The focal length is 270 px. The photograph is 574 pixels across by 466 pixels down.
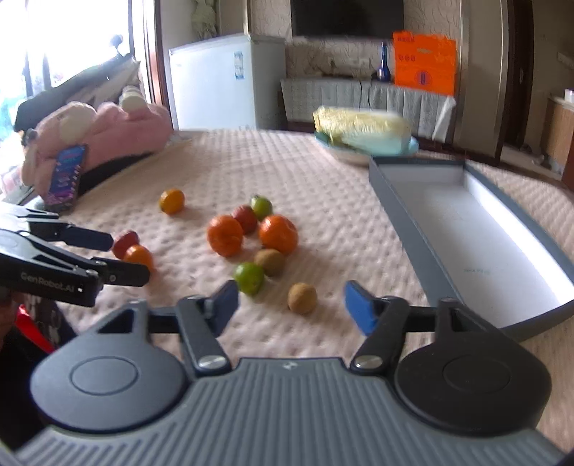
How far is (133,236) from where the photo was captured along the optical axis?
0.252 metres

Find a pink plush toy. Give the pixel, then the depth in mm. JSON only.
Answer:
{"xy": [108, 132], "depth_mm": 438}

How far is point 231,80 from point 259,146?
147.2 centimetres

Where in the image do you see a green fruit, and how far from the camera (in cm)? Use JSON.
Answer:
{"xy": [249, 277], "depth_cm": 21.0}

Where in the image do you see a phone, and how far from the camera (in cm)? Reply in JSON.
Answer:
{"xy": [66, 176], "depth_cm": 37.2}

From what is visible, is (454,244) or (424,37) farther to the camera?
(424,37)

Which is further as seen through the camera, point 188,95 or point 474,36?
point 188,95

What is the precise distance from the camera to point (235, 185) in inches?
15.61

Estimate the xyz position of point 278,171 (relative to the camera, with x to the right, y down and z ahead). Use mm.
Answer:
(-22, -82, 433)

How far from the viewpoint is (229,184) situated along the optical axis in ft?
1.314

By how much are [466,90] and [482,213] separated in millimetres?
1864

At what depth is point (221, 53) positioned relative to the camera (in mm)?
1587

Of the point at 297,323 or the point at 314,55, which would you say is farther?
the point at 314,55

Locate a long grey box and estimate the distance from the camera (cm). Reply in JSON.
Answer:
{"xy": [405, 229], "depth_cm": 24.7}

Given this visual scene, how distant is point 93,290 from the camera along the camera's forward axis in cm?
11.7

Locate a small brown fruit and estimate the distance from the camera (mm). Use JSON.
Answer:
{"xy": [302, 298], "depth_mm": 193}

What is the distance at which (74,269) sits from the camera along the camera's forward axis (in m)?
0.113

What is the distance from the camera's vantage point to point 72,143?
1.371ft

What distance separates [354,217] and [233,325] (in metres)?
0.190

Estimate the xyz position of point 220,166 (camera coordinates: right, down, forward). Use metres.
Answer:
(-0.127, -0.097, 0.460)

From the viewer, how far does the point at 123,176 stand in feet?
1.491

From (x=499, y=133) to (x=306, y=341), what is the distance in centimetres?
224.6
